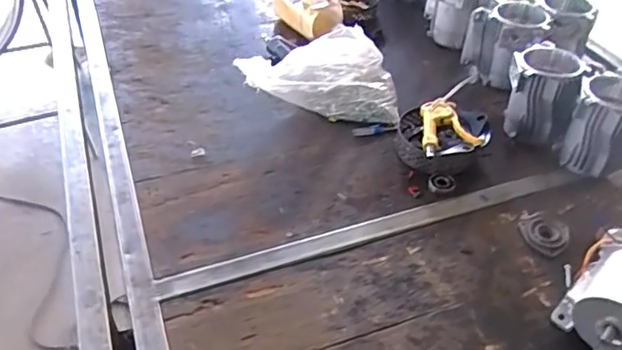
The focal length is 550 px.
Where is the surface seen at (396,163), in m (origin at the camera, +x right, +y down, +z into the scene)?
(0.137, -0.018, 0.885)

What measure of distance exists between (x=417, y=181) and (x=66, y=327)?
3.594 feet

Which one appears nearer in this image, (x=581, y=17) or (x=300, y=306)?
(x=300, y=306)

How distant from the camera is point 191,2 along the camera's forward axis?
4.183 ft

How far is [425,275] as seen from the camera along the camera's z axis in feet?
2.405

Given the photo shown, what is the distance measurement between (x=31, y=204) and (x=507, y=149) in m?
1.583

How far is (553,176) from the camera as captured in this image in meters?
0.879

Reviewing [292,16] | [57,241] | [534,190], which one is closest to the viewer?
[534,190]

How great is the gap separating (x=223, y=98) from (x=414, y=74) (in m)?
0.406

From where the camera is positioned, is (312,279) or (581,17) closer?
(312,279)

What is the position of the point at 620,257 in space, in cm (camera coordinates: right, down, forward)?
(36.4, 9.7, 64.8)

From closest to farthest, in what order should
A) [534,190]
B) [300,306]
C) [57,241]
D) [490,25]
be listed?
[300,306], [534,190], [490,25], [57,241]

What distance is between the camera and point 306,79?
3.171 feet

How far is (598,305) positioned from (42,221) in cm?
176.1

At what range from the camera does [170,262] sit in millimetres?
737

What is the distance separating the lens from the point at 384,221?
802 mm

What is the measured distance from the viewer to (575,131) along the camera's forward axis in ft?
2.768

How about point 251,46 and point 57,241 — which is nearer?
point 251,46

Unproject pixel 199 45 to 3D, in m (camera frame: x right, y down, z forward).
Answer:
(-0.233, -0.271, 1.153)

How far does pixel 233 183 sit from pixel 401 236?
27.0cm

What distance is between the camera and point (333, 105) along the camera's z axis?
0.977m

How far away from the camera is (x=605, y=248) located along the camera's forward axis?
26.60 inches

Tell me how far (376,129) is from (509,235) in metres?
0.291
